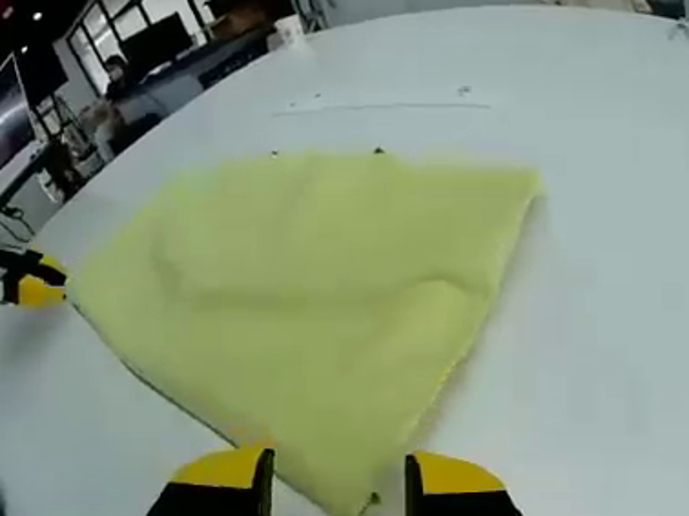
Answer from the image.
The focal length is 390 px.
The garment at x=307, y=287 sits 8.6 in from the camera.
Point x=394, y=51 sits 22.2 in from the camera.
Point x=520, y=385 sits 5.5 in from the camera.
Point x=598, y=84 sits 12.1 in from the camera.
